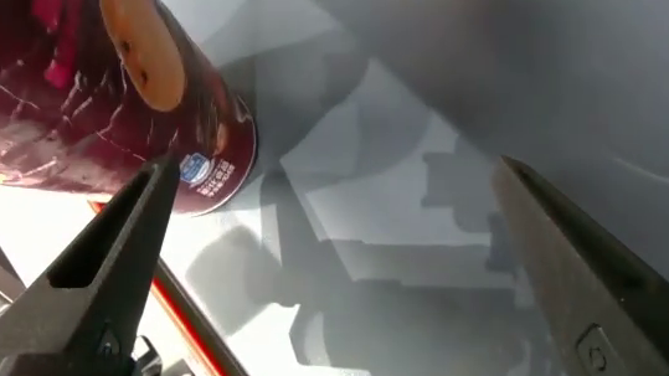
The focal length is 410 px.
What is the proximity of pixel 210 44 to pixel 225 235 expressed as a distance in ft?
0.350

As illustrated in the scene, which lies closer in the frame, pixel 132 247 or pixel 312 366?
pixel 132 247

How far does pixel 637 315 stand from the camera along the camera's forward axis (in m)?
0.075

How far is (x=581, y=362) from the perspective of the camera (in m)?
0.089

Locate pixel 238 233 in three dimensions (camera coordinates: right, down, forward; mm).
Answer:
(-48, 23, 200)

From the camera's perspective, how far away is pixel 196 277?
19.8 cm

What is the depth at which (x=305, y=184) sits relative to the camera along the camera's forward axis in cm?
20.0

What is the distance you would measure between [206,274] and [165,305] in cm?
2.5

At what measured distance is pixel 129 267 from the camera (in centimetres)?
8.6

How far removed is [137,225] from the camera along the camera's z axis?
8.9cm

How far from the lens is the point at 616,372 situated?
0.079 meters

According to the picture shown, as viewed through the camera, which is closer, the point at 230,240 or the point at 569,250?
the point at 569,250

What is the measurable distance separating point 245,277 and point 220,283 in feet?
0.042

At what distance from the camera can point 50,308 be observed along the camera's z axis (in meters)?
0.069

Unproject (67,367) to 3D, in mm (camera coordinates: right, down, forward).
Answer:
(-43, 29, 63)

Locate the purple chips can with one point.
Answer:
(61, 80)

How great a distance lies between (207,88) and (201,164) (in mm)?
29

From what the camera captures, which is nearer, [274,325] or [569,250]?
[569,250]
